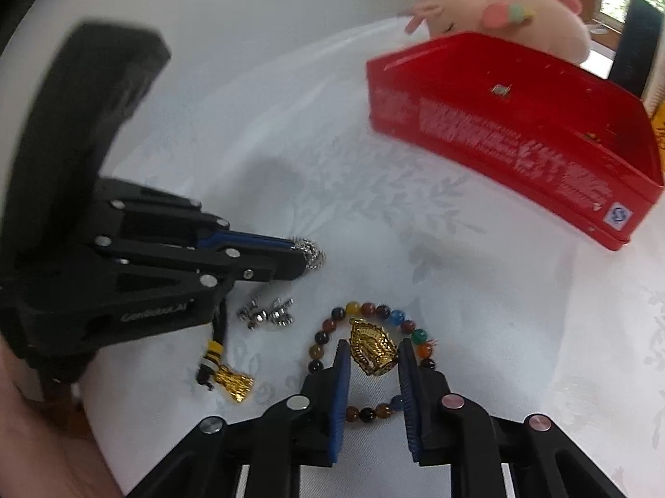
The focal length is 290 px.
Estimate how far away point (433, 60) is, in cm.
26.2
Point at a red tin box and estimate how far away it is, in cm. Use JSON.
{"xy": [566, 136], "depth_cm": 13.4}
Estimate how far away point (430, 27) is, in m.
0.333
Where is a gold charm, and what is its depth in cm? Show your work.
Location: (372, 348)
Edge pixels: (372, 324), (374, 375)
Span in the image = sqrt((374 - 372)^2 + (375 - 324)^2) = 51 px
Physical span: about 2.3 cm
Depth = focal length * physical span / span in the image = 290 * 2.3 / 51 = 13.1 cm
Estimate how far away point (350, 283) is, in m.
0.166
